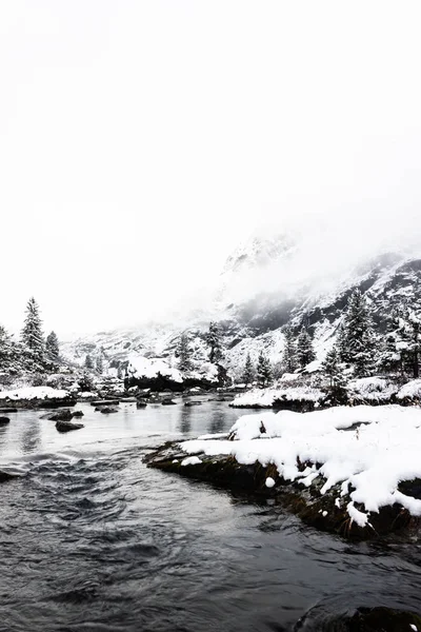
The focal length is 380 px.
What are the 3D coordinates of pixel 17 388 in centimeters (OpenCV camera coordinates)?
(-2657, 992, 5294)

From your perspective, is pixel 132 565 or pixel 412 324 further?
pixel 412 324

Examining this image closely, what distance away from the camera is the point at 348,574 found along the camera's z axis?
6180 millimetres

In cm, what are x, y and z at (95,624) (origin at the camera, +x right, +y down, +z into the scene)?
(-150, 399, 499)

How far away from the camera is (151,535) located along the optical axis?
802 centimetres

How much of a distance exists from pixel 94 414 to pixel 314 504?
28.9 meters

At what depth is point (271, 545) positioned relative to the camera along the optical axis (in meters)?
7.46

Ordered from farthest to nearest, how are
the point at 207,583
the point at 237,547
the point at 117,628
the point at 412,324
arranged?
1. the point at 412,324
2. the point at 237,547
3. the point at 207,583
4. the point at 117,628

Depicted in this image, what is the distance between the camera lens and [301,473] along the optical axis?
10328 mm

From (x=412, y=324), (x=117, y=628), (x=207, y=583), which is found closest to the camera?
(x=117, y=628)

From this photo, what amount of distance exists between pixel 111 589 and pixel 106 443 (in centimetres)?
1420

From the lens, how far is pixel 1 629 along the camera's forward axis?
4898mm

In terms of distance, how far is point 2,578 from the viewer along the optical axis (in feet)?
20.3

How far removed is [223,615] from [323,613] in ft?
4.40

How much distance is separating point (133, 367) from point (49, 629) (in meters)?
73.6

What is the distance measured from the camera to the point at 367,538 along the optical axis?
24.0 ft

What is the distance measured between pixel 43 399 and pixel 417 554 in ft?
146

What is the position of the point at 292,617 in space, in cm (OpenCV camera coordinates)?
(109, 401, 512)

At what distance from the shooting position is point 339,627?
15.6ft

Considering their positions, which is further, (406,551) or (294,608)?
(406,551)

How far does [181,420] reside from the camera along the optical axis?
29875 millimetres

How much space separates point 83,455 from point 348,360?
143 feet

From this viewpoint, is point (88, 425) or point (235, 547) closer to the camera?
point (235, 547)
